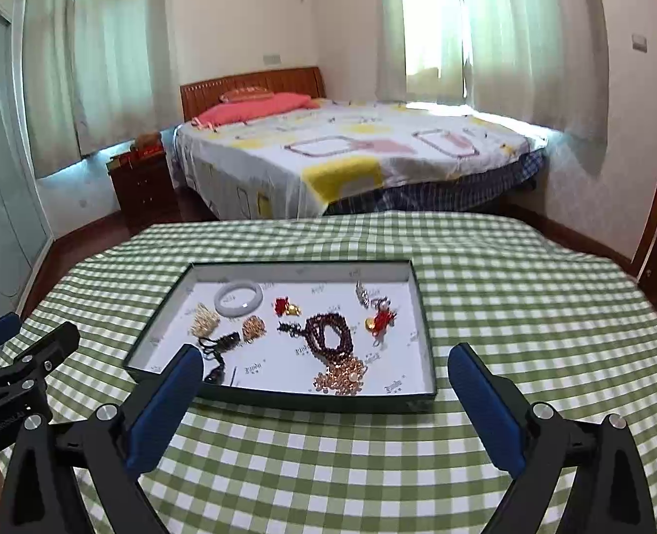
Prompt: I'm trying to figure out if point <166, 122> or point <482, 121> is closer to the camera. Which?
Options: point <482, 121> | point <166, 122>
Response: point <482, 121>

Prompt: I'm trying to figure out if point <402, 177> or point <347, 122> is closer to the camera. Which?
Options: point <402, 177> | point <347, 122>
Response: point <402, 177>

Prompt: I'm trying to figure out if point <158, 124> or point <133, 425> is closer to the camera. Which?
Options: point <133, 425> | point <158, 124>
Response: point <133, 425>

